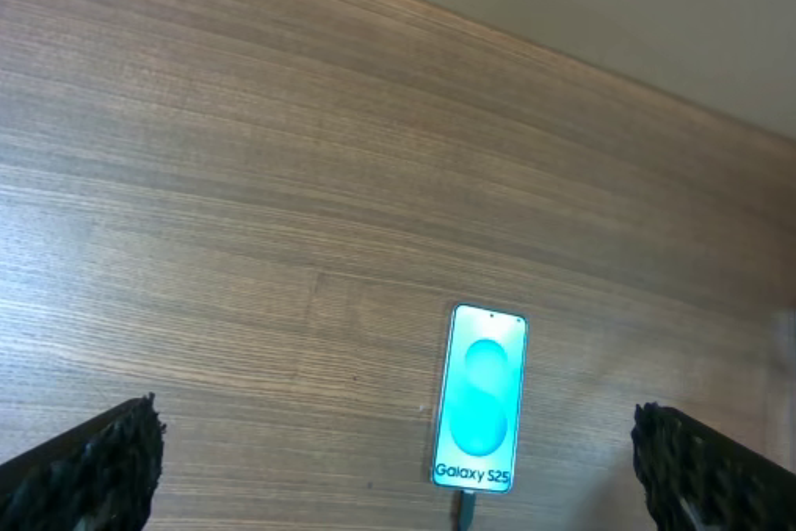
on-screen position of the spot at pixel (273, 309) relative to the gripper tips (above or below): Above.
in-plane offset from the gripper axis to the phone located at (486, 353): 6.6 centimeters right / 19.6 centimeters down.
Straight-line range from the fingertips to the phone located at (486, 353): 34.6 centimeters.
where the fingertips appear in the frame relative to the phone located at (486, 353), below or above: Below.
